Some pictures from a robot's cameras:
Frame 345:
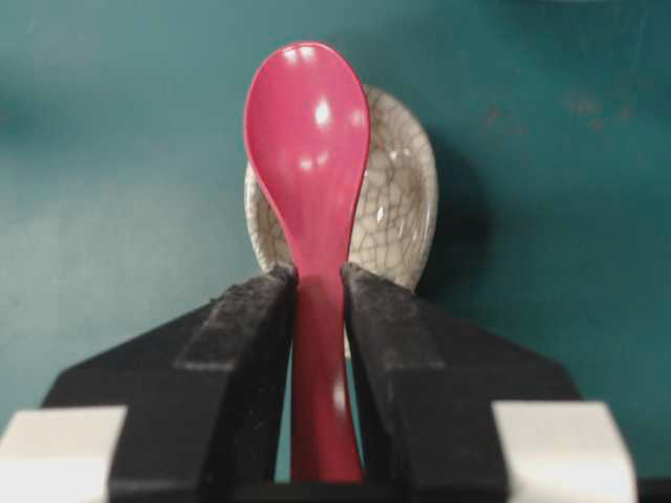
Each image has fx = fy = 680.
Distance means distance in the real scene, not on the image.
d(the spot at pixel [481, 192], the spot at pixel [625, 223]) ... 48 mm.
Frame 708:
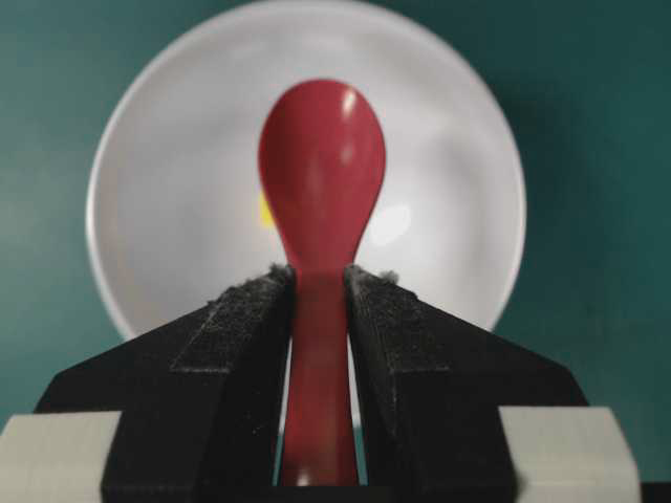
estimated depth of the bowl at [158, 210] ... 267 mm.
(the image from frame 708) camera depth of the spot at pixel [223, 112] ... 273 mm.
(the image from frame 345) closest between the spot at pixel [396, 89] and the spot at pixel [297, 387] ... The spot at pixel [297, 387].
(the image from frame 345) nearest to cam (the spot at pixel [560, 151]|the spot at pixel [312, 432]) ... The spot at pixel [312, 432].
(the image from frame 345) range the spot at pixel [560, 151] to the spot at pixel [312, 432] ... 143 mm.
